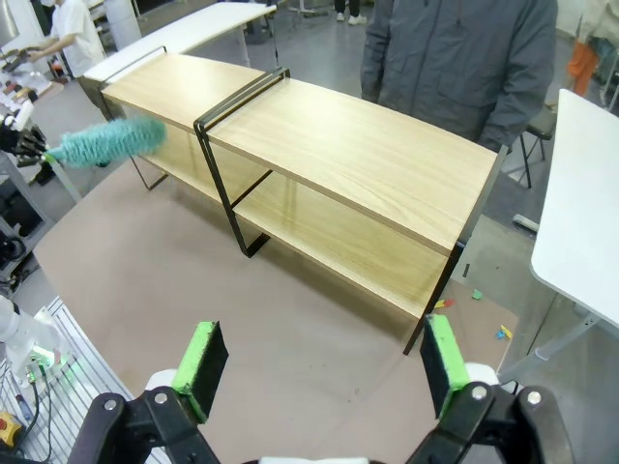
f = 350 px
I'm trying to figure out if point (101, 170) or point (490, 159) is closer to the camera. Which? point (490, 159)
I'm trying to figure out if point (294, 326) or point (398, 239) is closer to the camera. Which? point (398, 239)
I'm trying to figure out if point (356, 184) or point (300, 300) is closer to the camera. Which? point (356, 184)
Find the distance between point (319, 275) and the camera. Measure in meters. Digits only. 0.739
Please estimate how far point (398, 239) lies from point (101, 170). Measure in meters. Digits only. 2.697
